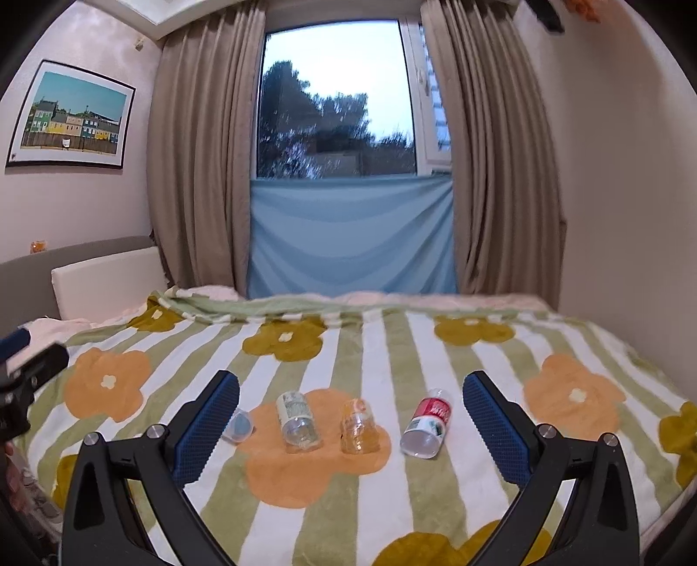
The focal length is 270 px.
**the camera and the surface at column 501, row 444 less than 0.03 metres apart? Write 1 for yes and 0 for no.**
0

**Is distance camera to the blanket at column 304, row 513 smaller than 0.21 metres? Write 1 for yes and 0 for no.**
0

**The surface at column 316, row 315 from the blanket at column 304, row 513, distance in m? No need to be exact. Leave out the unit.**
0.67

